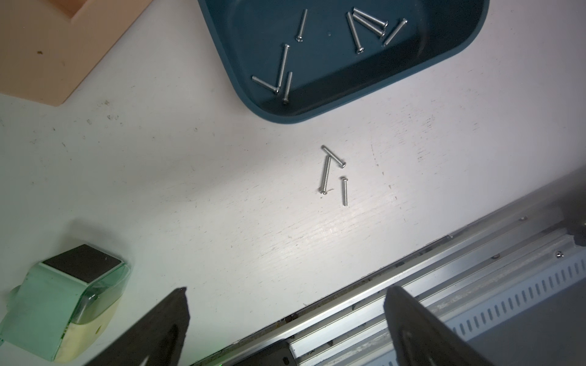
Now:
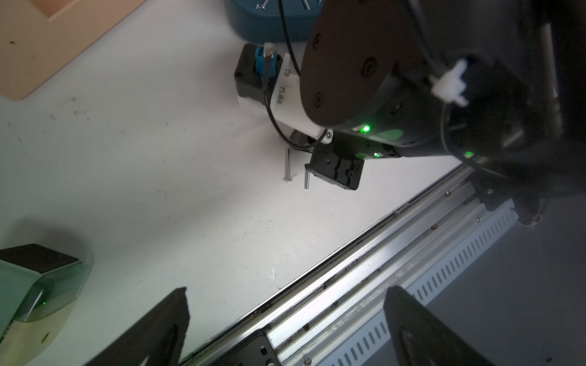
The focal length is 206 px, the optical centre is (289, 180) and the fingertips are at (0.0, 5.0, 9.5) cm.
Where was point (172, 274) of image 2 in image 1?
[203, 281]
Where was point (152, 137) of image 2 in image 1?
[182, 143]
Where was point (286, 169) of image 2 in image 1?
[322, 180]
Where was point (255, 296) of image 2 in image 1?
[280, 309]
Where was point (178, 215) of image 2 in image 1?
[208, 225]
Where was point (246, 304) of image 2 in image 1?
[272, 315]
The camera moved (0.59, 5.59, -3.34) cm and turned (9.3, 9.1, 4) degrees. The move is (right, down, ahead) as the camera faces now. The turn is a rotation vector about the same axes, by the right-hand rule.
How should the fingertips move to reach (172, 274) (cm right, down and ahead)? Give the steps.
In image 1: (203, 281)
Lens distortion: small
With the camera's turn undone = (203, 281) rotated by (-9.3, -9.1, -4) degrees = (159, 347)
Disparity in y = 347 − 274 = 73 px
Pixels from centre = 347 − 180 = 167 px
Depth = (focal length × move down − pixels from centre × move ahead) / disparity = (206 × 5.59 − 167 × (-3.34)) / 73 = (1151.54 − (-557.78)) / 73 = 1709.32 / 73 = 23.4 cm
Right of the camera ≈ -13.3 cm
Down from the camera ≈ 10.0 cm
Offset = (right, down, depth) − fingertips = (-13.3, 10.0, 23.4) − (0.0, 5.0, 9.5) = (-13.3, 5.0, 13.9) cm
Is that point where the fingertips would close? no
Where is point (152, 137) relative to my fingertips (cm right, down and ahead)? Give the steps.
In image 1: (182, 143)
Lens distortion: small
With the camera's turn undone = (182, 143) rotated by (-9.3, -9.1, -4) degrees = (137, 184)
Disparity in y = 184 − 137 = 47 px
Pixels from centre = 184 − 180 = 4 px
Depth = (focal length × move down − pixels from centre × move ahead) / disparity = (206 × 5.59 − 4 × (-3.34)) / 47 = (1151.54 − (-13.36)) / 47 = 1164.9 / 47 = 24.8 cm
Right of the camera ≈ -16.6 cm
Down from the camera ≈ -4.9 cm
Offset = (right, down, depth) − fingertips = (-16.6, -4.9, 24.8) − (0.0, 5.0, 9.5) = (-16.6, -9.9, 15.3) cm
Is that point where the fingertips would close? no
